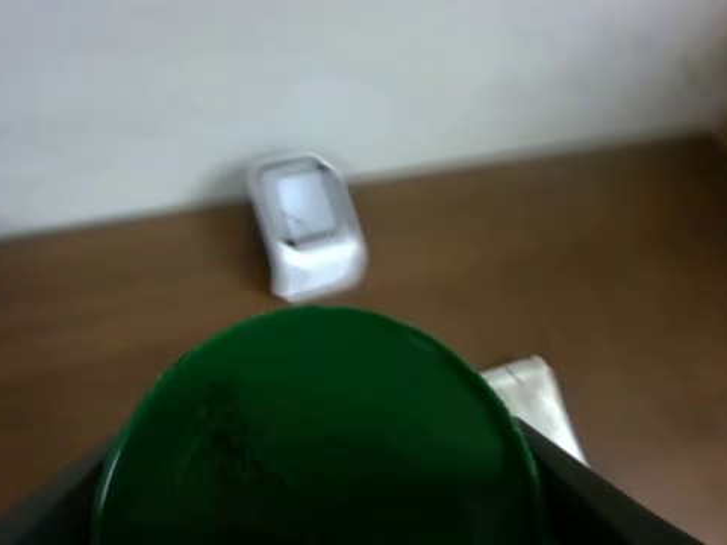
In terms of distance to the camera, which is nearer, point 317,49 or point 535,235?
point 317,49

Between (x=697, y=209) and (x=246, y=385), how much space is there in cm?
89.6

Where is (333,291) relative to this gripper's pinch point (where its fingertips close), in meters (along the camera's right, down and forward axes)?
(-0.025, -0.013, 0.443)

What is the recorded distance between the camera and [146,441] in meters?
0.074

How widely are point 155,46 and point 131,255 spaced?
22.0 cm

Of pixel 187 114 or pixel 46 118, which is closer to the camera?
pixel 46 118

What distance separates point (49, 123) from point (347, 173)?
1.079 ft

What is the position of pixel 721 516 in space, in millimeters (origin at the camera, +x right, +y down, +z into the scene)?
(362, 248, 524)

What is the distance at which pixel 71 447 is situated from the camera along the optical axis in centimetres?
39.3

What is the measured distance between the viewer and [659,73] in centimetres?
68.8

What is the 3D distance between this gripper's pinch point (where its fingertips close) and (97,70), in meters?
0.384

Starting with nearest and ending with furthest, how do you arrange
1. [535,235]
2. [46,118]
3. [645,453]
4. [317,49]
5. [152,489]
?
1. [152,489]
2. [46,118]
3. [317,49]
4. [645,453]
5. [535,235]

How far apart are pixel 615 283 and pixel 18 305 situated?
0.686 m

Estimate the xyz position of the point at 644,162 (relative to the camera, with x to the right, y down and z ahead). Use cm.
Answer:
(44.7, -17.6, 81.9)

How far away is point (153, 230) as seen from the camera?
518 millimetres

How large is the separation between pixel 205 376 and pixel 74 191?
1.531 feet

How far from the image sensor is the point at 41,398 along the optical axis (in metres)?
0.404

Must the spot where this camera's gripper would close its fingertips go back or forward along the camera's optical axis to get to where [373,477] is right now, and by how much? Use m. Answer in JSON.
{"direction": "back", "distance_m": 0.019}

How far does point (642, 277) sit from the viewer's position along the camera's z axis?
26.72 inches

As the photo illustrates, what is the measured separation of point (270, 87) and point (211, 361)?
0.415m

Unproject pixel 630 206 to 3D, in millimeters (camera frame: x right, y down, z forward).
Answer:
(391, -97, 752)

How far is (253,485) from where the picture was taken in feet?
0.241

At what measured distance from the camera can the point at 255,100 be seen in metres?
0.452

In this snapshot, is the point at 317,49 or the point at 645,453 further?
the point at 645,453

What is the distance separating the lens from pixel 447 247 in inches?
24.23

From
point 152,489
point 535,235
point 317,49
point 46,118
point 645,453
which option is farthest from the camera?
point 535,235

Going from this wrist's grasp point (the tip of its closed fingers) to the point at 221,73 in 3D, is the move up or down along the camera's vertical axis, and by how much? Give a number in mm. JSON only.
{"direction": "up", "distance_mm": 204}
